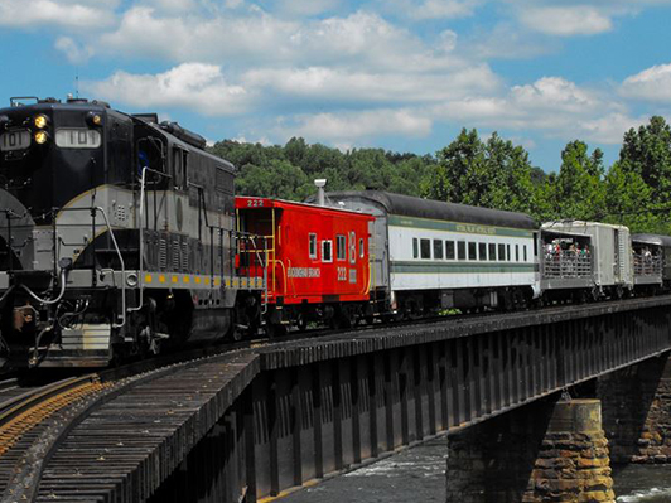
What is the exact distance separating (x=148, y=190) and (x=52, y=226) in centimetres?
177

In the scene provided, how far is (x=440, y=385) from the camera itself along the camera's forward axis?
2798 centimetres

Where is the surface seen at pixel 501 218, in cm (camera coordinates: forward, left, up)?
(4956, -675, 134)

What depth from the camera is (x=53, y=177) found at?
62.3 ft

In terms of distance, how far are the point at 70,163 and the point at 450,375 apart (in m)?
12.6

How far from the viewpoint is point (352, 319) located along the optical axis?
35043 mm

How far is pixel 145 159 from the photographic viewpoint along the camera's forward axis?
20.0 metres

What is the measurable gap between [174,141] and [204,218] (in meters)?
2.39

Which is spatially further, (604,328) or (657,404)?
(657,404)

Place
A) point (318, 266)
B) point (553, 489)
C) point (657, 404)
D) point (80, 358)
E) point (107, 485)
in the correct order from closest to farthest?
point (107, 485)
point (80, 358)
point (318, 266)
point (553, 489)
point (657, 404)

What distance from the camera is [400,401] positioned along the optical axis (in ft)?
83.4

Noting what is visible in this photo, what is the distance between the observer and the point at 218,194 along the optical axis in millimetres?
24242

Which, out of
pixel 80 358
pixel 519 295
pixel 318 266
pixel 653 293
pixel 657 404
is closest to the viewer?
pixel 80 358

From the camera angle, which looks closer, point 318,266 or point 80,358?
point 80,358

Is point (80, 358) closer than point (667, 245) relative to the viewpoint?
Yes

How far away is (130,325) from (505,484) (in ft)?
77.2

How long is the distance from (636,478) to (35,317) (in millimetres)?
43230

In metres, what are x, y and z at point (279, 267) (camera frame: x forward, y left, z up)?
(28.42, 1.32, -0.38)

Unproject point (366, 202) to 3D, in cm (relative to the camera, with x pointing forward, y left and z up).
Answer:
(3806, -97, 154)

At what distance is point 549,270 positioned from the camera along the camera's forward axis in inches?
2114

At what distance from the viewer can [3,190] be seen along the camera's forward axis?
19365mm

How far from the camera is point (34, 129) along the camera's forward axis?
1938cm

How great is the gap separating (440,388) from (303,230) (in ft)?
17.5
